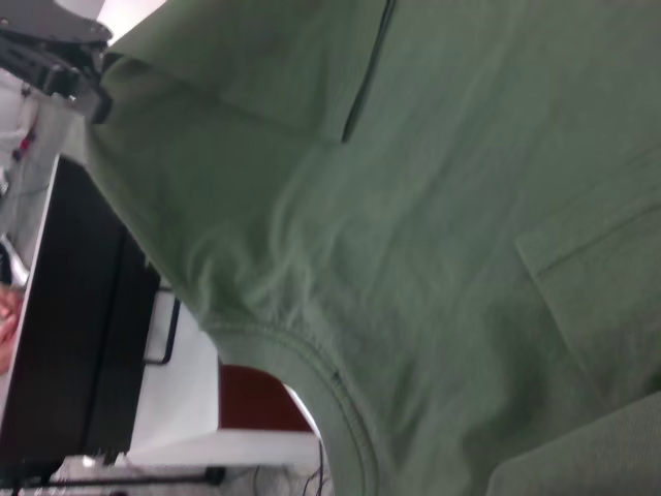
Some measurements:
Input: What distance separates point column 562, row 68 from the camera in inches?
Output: 10 in
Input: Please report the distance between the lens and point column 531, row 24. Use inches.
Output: 11 in
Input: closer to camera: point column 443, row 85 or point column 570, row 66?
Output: point column 570, row 66
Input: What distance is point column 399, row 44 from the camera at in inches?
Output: 13 in
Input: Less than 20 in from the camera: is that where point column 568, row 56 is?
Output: yes
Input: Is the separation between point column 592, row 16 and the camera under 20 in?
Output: yes
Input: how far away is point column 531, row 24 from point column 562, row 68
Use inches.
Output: 1 in
